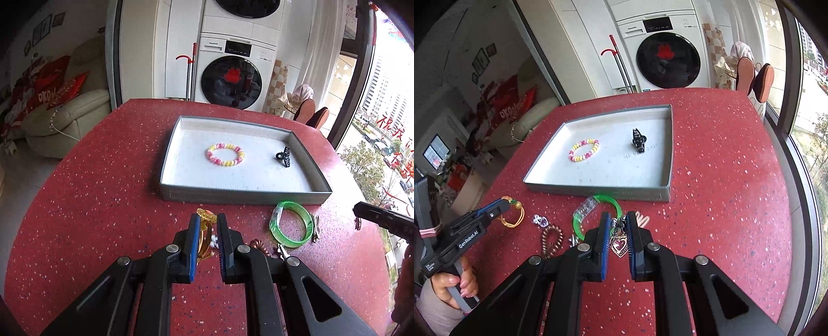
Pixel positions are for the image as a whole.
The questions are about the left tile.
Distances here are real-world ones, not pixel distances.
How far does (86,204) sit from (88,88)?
4.544 ft

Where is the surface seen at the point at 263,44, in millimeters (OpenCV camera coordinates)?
(414, -1010, 849)

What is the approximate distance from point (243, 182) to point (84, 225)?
261mm

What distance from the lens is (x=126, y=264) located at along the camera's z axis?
63 millimetres

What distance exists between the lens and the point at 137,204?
0.21m

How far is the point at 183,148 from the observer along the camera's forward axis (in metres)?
0.31

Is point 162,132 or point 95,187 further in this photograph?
point 162,132

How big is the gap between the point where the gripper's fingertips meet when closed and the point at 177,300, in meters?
0.10

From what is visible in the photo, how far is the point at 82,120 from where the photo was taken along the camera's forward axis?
0.74 meters

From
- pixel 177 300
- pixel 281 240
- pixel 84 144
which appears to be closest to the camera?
pixel 177 300

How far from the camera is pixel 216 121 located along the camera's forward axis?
1.160 ft

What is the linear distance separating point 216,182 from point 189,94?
100.6 centimetres

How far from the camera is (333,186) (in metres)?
0.29

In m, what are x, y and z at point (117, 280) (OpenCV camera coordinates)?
(-0.042, 0.047, 0.052)

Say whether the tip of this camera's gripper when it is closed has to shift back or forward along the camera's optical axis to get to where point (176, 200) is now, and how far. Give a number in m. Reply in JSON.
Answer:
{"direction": "forward", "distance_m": 0.091}

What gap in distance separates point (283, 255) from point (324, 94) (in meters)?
1.25

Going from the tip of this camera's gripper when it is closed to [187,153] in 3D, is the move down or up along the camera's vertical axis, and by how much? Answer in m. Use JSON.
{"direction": "up", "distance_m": 0.079}

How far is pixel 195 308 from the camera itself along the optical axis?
0.13m

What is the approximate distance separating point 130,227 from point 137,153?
158mm

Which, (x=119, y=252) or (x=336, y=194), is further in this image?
(x=336, y=194)

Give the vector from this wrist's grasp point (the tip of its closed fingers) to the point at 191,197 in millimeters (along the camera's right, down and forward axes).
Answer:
(-23, -7, 85)

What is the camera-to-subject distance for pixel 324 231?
208mm

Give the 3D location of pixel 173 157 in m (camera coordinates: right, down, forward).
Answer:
(-0.063, -0.035, 0.277)

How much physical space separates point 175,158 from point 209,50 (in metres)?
1.13

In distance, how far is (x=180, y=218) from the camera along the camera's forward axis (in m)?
0.21

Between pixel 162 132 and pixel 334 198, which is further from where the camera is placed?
pixel 162 132

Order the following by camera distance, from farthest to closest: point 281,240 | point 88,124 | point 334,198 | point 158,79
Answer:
point 158,79
point 88,124
point 334,198
point 281,240
